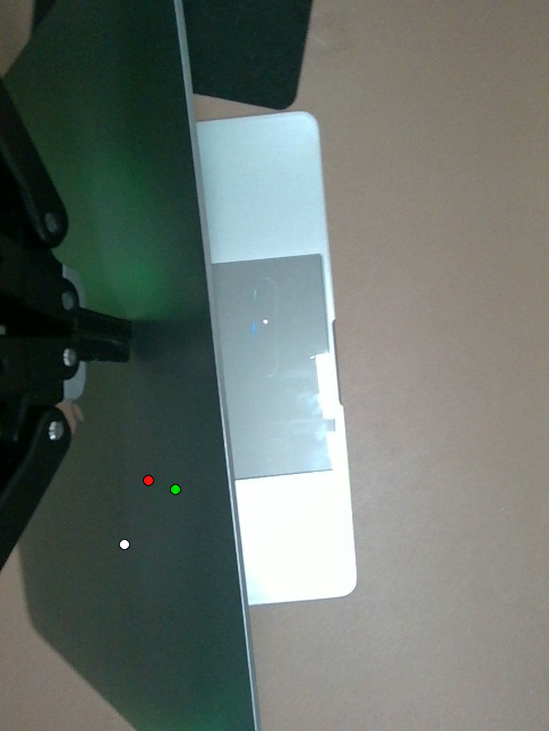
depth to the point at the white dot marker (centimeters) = 19
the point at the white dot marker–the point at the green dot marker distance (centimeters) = 5
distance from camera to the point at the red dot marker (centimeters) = 17
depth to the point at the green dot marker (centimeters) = 16
